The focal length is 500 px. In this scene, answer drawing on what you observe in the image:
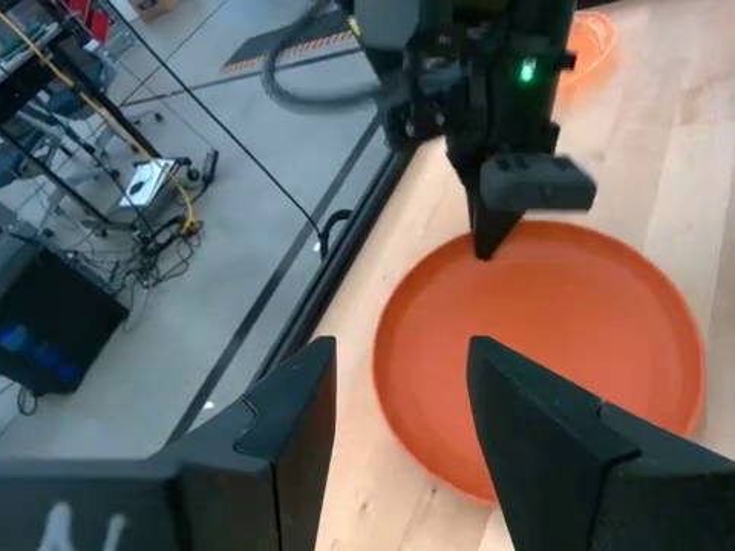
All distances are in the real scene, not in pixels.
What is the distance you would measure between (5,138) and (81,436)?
5.376ft

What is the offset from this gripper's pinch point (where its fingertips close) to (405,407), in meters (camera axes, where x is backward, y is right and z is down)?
(-0.249, 0.019, 0.075)

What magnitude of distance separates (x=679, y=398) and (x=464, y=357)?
13.8 centimetres

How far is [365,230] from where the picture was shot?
53.1 centimetres

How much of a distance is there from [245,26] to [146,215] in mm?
2875

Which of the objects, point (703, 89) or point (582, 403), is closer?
point (582, 403)

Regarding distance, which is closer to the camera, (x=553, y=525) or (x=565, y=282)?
(x=553, y=525)

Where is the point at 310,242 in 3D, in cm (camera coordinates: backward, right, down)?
(-229.0, -26.6, -15.2)

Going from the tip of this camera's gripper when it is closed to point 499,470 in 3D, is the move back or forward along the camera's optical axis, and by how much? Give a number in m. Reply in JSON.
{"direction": "back", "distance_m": 0.020}

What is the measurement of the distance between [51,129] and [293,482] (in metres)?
4.082

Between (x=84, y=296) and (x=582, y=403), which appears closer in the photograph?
(x=582, y=403)

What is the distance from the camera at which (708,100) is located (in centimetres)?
43.6

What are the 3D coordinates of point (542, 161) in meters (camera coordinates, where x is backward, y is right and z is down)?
(-0.285, 0.100, -0.065)

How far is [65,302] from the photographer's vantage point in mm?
2226

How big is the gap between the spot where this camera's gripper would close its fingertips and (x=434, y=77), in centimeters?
21.4

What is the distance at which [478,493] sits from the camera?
11.91 inches

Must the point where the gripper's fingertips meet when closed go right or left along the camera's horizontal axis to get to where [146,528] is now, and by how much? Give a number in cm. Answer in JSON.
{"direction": "left", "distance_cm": 2.4}

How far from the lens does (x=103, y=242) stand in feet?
9.993

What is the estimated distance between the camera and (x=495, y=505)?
31.0 centimetres

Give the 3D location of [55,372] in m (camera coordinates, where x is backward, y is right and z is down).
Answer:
(-2.154, -1.386, 0.432)

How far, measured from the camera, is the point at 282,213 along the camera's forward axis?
256.3 centimetres

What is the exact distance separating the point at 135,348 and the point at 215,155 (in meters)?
1.561

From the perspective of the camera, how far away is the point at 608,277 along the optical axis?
1.166ft

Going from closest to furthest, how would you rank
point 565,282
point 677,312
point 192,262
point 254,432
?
point 254,432 → point 677,312 → point 565,282 → point 192,262

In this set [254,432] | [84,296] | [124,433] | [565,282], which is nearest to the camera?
[254,432]

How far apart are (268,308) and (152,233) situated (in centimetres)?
127.5

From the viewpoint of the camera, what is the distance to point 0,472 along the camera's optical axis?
0.034 meters
